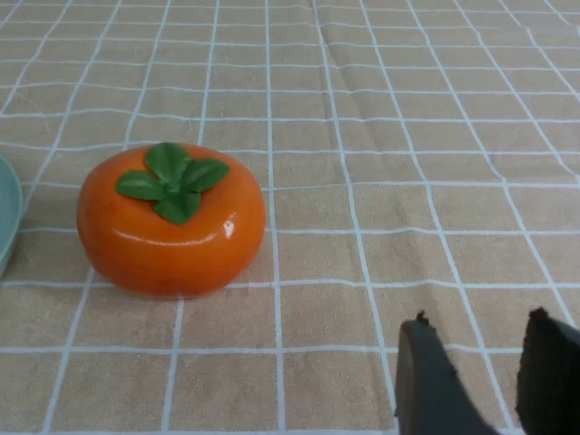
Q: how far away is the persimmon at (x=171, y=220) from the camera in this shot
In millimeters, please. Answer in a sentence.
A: The persimmon at (x=171, y=220) sits 233 mm from the camera.
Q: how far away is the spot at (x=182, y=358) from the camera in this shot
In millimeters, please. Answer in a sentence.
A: The spot at (x=182, y=358) sits 245 mm from the camera.
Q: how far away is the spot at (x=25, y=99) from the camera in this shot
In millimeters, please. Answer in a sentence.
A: The spot at (x=25, y=99) sits 399 mm from the camera.
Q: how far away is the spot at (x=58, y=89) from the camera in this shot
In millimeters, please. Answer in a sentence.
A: The spot at (x=58, y=89) sits 411 mm from the camera.
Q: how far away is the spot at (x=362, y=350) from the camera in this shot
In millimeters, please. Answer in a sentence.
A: The spot at (x=362, y=350) sits 253 mm from the camera.
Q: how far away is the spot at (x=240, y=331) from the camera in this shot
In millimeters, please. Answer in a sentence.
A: The spot at (x=240, y=331) sits 257 mm from the camera.
